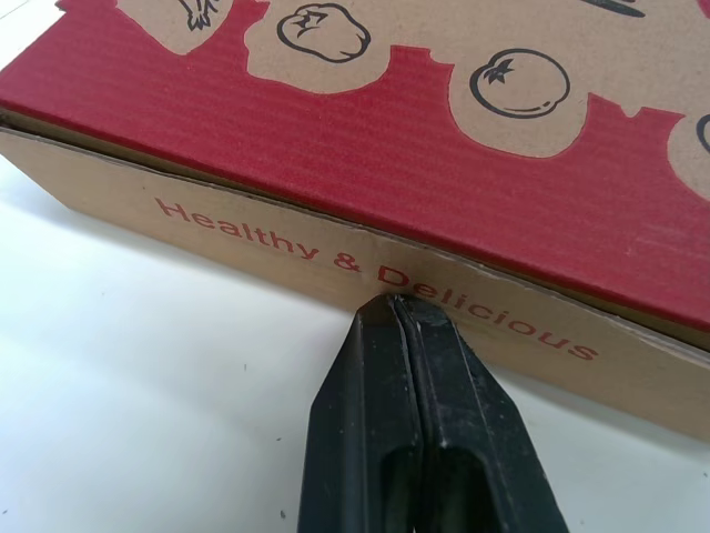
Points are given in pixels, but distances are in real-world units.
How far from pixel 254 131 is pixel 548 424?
0.091 m

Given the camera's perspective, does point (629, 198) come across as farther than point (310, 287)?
No

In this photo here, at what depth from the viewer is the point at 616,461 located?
0.323 ft

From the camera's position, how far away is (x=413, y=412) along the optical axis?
0.199ft

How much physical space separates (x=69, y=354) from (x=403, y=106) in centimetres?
9.8

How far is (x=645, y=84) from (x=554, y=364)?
6.0 cm

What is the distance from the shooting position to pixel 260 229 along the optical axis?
0.092 m

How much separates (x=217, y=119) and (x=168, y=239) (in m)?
0.044

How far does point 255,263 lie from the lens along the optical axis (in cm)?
10.8

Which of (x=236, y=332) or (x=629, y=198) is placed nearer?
(x=629, y=198)

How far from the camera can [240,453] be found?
3.80 inches

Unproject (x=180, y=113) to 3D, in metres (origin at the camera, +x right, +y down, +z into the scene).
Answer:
(-0.035, -0.031, 0.087)

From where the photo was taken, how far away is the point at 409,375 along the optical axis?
2.58 inches

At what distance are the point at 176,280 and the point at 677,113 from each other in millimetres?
120

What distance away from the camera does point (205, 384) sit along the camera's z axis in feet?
0.343

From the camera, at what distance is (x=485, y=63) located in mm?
91

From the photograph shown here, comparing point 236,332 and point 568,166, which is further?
point 236,332

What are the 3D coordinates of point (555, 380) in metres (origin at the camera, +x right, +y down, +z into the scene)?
(0.045, 0.026, 0.101)

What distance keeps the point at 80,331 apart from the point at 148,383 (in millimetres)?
24

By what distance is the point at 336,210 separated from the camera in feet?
0.253

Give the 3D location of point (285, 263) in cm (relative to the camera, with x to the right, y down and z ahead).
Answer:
(-1.6, -0.1, 10.1)
